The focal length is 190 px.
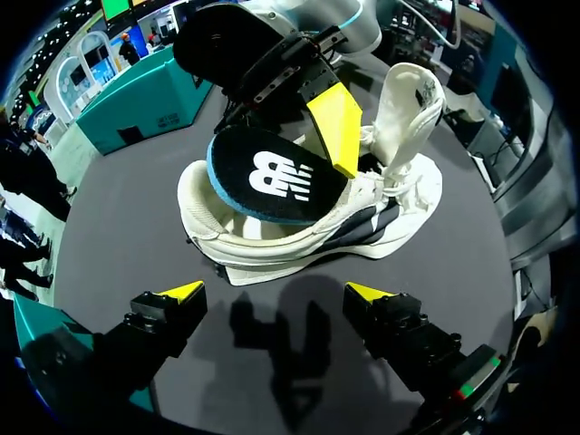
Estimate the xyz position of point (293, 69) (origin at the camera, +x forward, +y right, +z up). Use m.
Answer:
(0.102, 0.006, 0.101)

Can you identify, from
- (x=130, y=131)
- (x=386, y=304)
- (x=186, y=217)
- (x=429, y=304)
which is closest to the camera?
(x=386, y=304)

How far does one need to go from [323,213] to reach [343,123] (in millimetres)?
56

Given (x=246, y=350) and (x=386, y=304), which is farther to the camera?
(x=246, y=350)

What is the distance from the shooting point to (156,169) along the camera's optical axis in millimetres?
265

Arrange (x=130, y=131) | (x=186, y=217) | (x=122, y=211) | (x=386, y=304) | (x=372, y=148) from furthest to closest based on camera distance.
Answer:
(x=130, y=131)
(x=122, y=211)
(x=372, y=148)
(x=186, y=217)
(x=386, y=304)

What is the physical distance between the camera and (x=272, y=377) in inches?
5.51

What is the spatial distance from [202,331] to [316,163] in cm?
19.3

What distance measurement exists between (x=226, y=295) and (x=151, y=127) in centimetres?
35.3

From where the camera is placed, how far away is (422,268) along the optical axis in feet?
0.59

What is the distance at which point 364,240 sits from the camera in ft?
0.52

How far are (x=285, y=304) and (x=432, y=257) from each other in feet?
0.62

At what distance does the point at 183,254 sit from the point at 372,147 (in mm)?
224

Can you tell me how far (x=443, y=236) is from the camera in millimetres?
195

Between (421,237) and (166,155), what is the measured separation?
0.41 metres

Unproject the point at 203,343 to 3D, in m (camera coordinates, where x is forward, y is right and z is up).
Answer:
(0.156, -0.084, -0.131)

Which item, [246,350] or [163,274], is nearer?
[246,350]

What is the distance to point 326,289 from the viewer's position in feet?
0.59

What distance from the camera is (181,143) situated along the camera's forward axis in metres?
0.29

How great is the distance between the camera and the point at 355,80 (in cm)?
38.9

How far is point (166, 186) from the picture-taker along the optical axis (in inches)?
9.73

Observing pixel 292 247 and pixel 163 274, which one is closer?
pixel 292 247

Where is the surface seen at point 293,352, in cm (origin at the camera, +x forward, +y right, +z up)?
(15.2, 0.9, -13.2)
